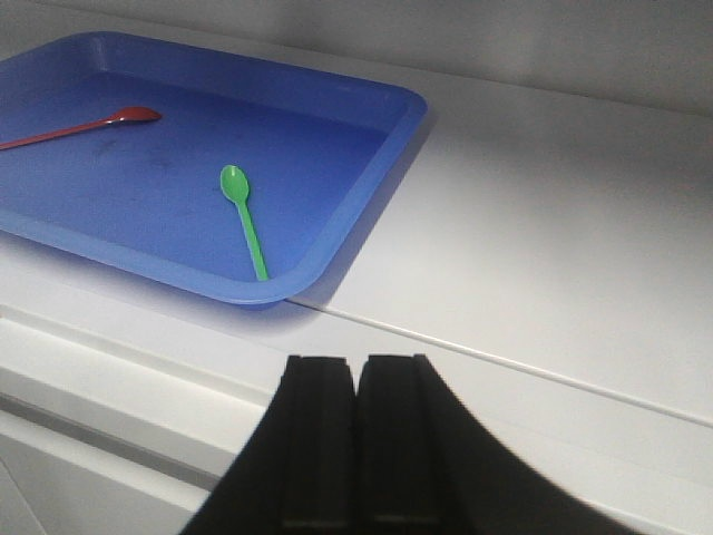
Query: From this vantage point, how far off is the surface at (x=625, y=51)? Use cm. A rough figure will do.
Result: 50 centimetres or so.
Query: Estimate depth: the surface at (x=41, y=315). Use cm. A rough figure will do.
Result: Close to 27 centimetres.
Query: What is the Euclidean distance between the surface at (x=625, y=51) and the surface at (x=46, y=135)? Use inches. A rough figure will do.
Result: Close to 19 inches.
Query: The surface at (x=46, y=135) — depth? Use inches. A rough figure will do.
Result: I'd estimate 16 inches.
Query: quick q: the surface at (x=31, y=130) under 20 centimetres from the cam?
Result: No.
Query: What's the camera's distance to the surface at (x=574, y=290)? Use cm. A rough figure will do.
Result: The depth is 31 centimetres.
